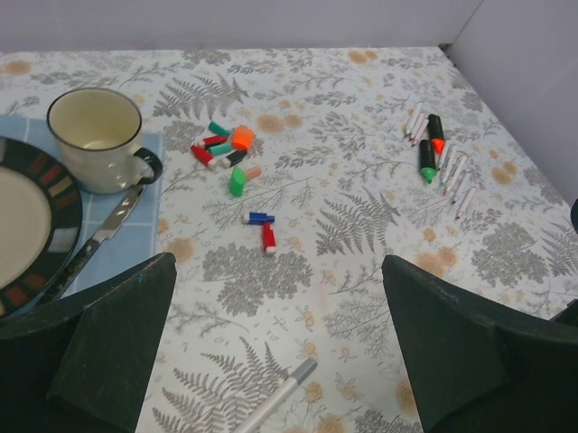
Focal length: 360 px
Q1. tcp to the knife along the approach axis, how far
A1. Looks like 0.158 meters.

Q2. what sideways move puts the gripper in line with the knife?
A2. 0.194 meters left or so.

